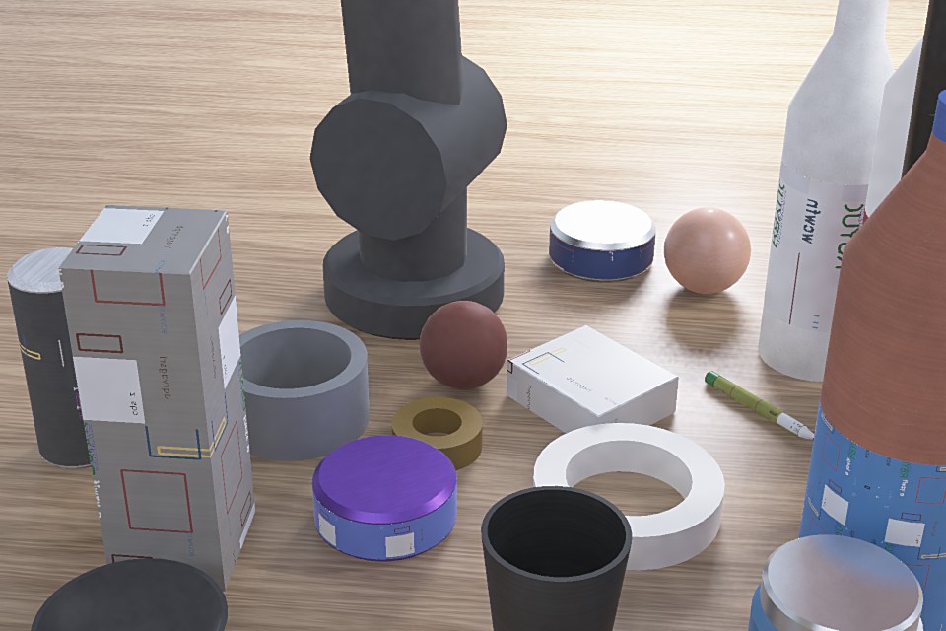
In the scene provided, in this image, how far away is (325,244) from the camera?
114.5 cm

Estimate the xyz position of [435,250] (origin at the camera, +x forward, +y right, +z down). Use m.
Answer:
(1.007, -0.028, -0.047)

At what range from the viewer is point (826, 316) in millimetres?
939

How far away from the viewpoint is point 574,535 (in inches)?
27.42

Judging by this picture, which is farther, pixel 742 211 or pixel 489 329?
pixel 742 211

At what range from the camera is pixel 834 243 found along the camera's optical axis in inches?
35.86

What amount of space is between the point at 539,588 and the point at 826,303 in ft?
1.278

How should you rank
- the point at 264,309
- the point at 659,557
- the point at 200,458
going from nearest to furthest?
the point at 200,458 < the point at 659,557 < the point at 264,309

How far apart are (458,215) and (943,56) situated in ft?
1.429

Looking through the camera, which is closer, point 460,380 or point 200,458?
point 200,458

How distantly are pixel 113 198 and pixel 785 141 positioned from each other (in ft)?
1.995

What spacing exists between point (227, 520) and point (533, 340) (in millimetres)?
318

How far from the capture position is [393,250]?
1.005 metres

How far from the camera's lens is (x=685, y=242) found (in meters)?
1.039

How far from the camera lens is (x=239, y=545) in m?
0.800

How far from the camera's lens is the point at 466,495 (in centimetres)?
84.9

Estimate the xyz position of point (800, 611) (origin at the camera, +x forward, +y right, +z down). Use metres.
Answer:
(0.583, 0.139, 0.125)
